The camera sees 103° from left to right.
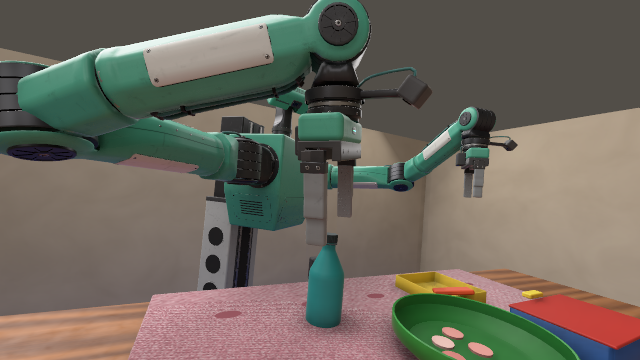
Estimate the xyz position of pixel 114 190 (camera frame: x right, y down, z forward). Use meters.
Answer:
(-1.576, 0.081, 1.962)

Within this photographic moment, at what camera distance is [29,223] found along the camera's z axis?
5.770 ft

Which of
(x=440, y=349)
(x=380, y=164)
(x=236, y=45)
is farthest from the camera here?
(x=380, y=164)

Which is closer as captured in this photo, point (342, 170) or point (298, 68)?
point (298, 68)

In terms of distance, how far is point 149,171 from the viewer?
81.08 inches

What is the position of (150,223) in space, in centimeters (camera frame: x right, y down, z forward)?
(-136.6, 35.1, 206.2)

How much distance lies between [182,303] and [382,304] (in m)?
0.43

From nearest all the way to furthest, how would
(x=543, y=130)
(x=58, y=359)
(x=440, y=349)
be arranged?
(x=58, y=359), (x=440, y=349), (x=543, y=130)

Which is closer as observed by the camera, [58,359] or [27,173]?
[58,359]

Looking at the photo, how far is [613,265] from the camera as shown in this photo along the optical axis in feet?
6.00

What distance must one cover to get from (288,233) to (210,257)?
5.525 feet

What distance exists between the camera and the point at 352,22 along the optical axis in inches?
9.97

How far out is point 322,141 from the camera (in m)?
0.25

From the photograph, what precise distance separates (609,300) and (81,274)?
2.86m

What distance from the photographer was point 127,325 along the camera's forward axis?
0.43m

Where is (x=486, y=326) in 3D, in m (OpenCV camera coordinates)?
(0.329, 0.289, 0.505)

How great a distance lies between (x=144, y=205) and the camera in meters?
2.04

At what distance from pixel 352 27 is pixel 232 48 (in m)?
0.12

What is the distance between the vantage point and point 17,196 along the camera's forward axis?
5.688 ft

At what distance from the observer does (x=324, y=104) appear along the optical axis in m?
0.27

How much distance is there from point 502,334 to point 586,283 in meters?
2.28

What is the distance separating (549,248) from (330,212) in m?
1.94

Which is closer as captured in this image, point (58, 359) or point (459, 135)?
point (58, 359)
